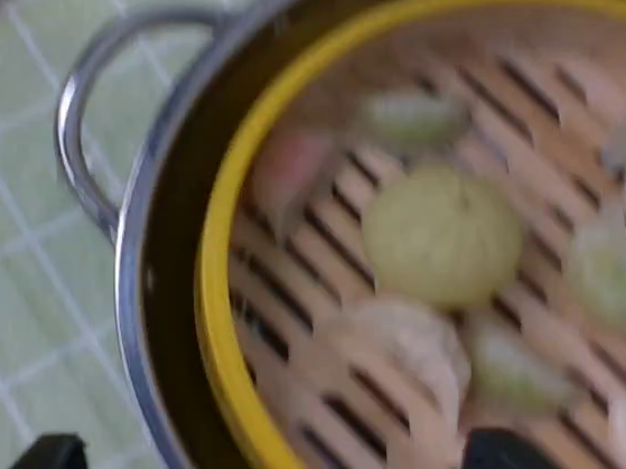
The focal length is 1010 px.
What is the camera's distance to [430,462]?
0.336 m

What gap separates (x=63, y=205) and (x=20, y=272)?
0.103ft

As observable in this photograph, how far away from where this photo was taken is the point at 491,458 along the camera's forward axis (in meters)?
0.109

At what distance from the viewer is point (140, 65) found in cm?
41.5

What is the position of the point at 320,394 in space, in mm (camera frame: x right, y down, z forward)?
(3, 54, 340)

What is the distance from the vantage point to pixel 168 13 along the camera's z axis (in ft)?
1.214

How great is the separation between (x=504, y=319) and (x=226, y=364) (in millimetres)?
105

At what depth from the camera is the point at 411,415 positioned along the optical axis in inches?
13.36

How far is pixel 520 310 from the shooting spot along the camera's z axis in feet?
1.170

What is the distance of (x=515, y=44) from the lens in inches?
14.71

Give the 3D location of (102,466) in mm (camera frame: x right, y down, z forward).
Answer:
(-79, 88, 378)

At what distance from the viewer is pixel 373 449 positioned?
33.8 cm

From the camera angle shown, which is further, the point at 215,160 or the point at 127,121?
the point at 127,121

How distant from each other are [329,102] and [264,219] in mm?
48

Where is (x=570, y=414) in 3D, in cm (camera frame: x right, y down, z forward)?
(8.6, 6.1, 34.9)

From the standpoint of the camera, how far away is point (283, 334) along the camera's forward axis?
0.344 metres

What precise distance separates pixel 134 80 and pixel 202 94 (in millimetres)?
95

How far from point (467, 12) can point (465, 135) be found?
0.144ft

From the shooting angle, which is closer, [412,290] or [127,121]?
[412,290]

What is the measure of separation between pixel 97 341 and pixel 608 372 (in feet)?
0.612
